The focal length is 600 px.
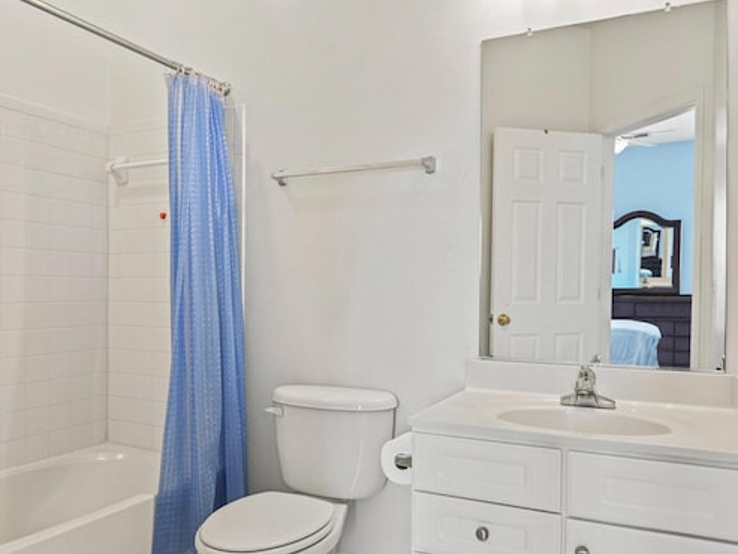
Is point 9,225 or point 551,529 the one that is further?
point 9,225

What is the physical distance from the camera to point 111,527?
1.96 metres

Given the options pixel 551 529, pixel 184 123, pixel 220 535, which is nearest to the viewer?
pixel 551 529

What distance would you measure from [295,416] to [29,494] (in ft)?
3.70

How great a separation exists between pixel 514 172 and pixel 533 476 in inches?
40.0

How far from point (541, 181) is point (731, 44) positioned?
0.63 m

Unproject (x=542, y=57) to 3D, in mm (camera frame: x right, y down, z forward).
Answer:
(569, -721, 2009)

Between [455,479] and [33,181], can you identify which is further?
[33,181]

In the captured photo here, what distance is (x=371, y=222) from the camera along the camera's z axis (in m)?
2.25

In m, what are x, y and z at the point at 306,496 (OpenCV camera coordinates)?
(-0.23, 0.79, 2.12)

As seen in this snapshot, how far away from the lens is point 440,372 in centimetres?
212

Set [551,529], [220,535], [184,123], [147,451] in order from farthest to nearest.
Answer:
[147,451], [184,123], [220,535], [551,529]

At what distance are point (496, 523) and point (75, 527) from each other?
51.6 inches

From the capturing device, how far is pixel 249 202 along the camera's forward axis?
246 centimetres

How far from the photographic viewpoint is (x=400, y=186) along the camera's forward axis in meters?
2.20

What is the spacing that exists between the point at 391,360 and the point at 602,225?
2.80 feet

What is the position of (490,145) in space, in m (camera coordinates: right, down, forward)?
(0.41, -0.45, 2.08)

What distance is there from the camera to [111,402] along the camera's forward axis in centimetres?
270

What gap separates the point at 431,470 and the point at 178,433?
3.34 ft

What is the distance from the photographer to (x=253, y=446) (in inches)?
96.5

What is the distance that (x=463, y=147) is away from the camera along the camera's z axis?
2.11 m

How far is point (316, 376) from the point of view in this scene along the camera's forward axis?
233 centimetres
